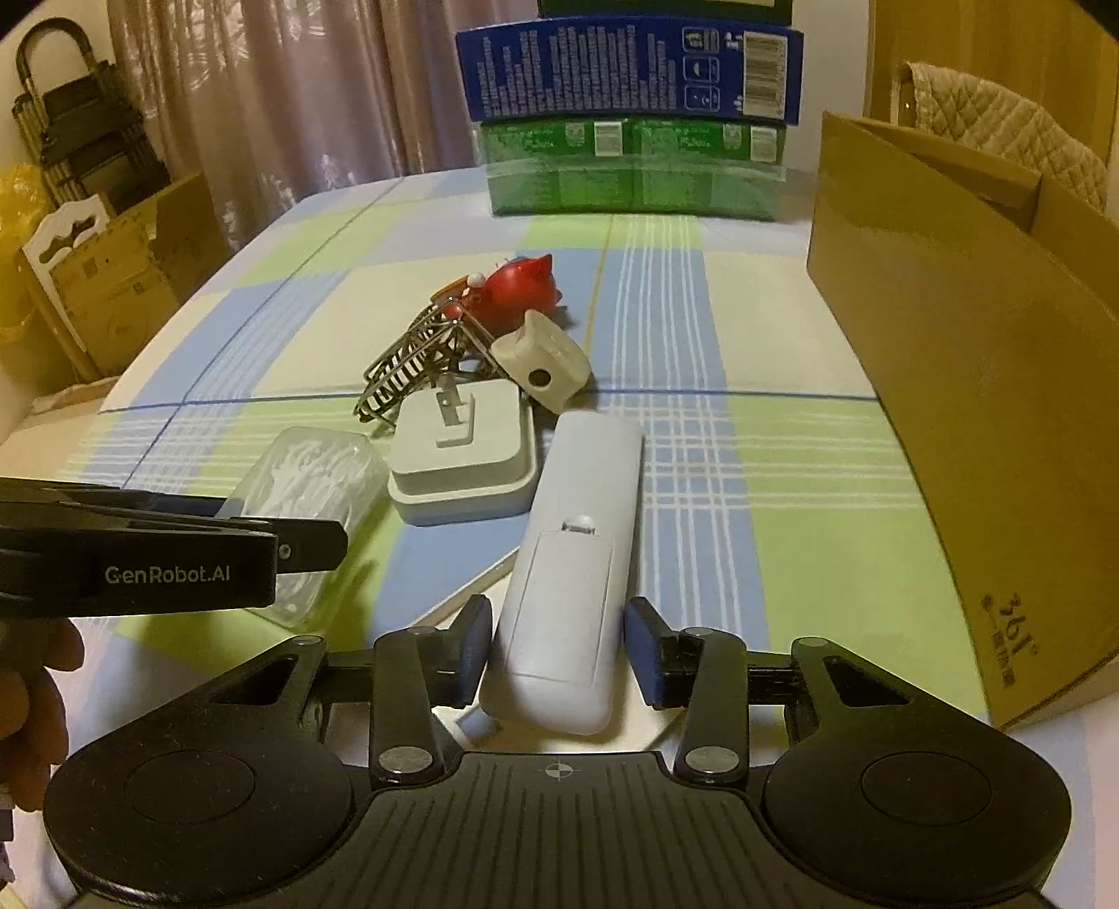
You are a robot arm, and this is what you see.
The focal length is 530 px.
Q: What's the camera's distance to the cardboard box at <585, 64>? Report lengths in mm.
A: 321 mm
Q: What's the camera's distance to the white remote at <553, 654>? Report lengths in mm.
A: 131 mm
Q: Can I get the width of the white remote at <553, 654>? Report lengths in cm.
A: 3.3 cm
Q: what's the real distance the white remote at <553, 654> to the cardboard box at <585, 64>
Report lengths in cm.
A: 42.7 cm
